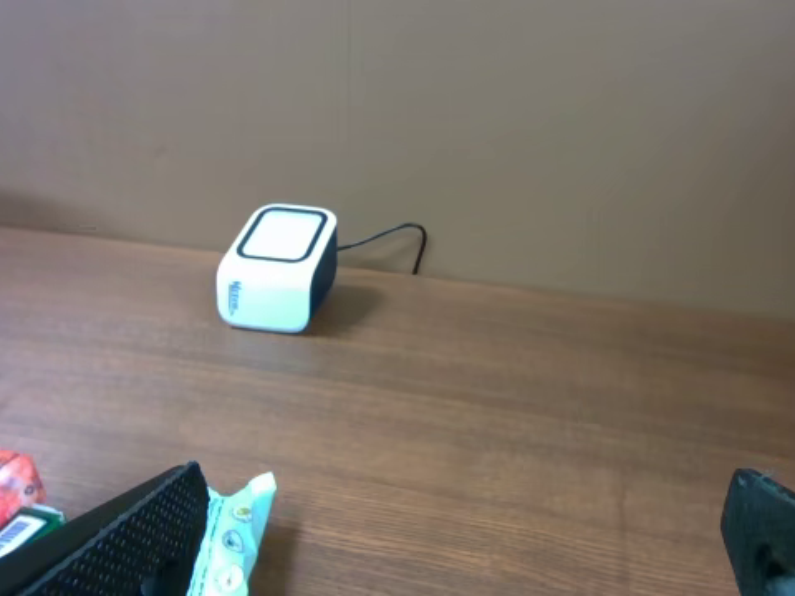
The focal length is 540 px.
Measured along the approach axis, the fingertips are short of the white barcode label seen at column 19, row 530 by 0.111 m.
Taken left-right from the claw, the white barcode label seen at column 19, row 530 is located 0.214 m left.
